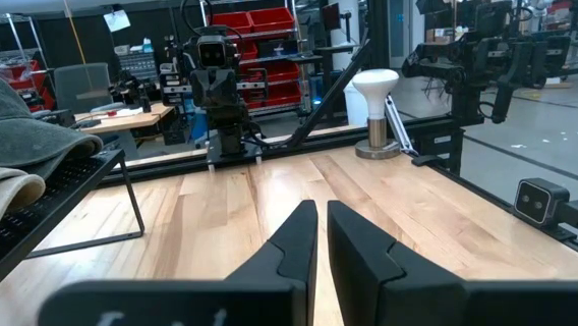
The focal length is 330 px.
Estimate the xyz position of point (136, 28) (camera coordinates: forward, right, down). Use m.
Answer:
(3.699, -1.714, -1.519)

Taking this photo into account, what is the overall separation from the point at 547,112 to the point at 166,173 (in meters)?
4.55

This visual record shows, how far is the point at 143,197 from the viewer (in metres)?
0.65

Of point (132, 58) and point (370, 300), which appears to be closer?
point (370, 300)

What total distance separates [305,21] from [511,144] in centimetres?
262.3

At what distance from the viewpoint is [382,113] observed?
2.277 ft

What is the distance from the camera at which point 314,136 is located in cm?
83.9

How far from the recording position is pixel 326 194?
22.28 inches

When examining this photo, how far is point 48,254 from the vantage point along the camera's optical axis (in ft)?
1.60

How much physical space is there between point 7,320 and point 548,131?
409.0cm

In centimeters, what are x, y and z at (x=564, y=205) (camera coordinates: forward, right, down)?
(37.3, 31.9, 4.9)

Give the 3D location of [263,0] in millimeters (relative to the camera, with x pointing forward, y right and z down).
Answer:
(3840, -305, -1905)

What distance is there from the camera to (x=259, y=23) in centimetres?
377.4

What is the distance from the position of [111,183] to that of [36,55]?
382.1cm

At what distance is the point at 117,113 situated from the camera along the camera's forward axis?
233.9 centimetres

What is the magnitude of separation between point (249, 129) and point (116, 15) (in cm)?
362.6

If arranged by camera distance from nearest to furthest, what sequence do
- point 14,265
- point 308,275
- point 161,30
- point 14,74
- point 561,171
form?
point 308,275
point 14,265
point 561,171
point 14,74
point 161,30

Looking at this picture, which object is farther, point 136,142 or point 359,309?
point 136,142

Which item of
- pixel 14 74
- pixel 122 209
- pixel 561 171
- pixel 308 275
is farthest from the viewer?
pixel 14 74

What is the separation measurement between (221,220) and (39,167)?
0.832 feet

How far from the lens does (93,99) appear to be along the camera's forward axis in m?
2.79

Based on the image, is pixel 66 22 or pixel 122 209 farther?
pixel 66 22

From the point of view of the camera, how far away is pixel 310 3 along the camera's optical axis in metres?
3.97
